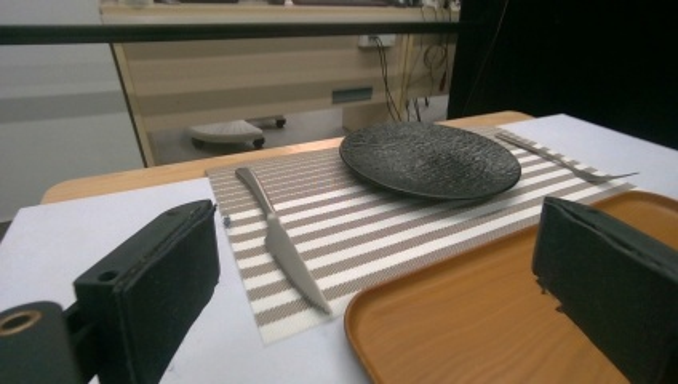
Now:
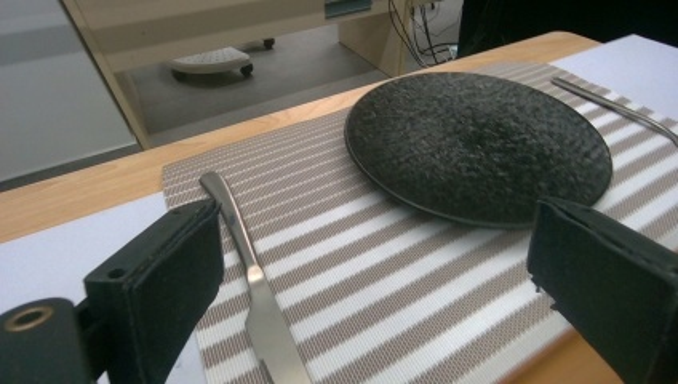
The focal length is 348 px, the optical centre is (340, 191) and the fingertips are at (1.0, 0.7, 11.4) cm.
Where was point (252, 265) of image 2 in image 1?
[271, 213]
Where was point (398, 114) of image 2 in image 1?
[380, 142]
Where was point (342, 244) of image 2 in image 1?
[337, 208]
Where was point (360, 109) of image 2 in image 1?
[351, 138]
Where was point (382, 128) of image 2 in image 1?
[368, 149]
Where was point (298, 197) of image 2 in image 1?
[304, 185]
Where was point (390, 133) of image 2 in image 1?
[373, 153]
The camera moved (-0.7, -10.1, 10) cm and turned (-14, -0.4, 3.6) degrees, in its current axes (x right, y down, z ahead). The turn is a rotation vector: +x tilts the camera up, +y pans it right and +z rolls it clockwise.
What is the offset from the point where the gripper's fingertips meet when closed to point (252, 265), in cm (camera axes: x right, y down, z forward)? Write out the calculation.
In image 1: (271, 213)
Lens distortion: small
Without the rotation = (271, 213) rotated by (14, 0.4, -3.6) degrees = (271, 132)
Parallax in y = 132 - 265 = -133 px
Pixels from centre = 132 - 191 = -59 px
Depth = (focal length * move down - pixels from centre * move ahead) / parallax = (348 * (-10.1) - (-59) * 10) / (-133) = (-3514.8 - (-590)) / (-133) = -2924.8 / (-133) = 22.0 cm
Right of the camera = (x - centre x) * depth / focal length = (252 - 340) * 22.0 / 348 = -5.6 cm
Down from the camera = (y - centre y) * depth / focal length = (265 - 191) * 22.0 / 348 = 4.7 cm
Offset = (right, down, depth) - fingertips = (-5.6, 4.7, 22.0) - (1.0, 0.7, 11.4) = (-6.6, 4.0, 10.6) cm
Between the fingers? no
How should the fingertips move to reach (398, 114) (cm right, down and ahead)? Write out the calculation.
In image 1: (380, 142)
Lens distortion: small
Without the rotation = (380, 142) rotated by (14, 0.4, -3.6) degrees = (379, 48)
Parallax in y = 48 - 114 = -66 px
Pixels from centre = 48 - 191 = -143 px
Depth = (focal length * move down - pixels from centre * move ahead) / parallax = (348 * (-10.1) - (-143) * 10) / (-66) = (-3514.8 - (-1430)) / (-66) = -2084.8 / (-66) = 31.6 cm
Right of the camera = (x - centre x) * depth / focal length = (398 - 340) * 31.6 / 348 = 5.3 cm
Down from the camera = (y - centre y) * depth / focal length = (114 - 191) * 31.6 / 348 = -7.0 cm
Offset = (right, down, depth) - fingertips = (5.3, -7.0, 31.6) - (1.0, 0.7, 11.4) = (4.3, -7.7, 20.2) cm
Between the fingers? no
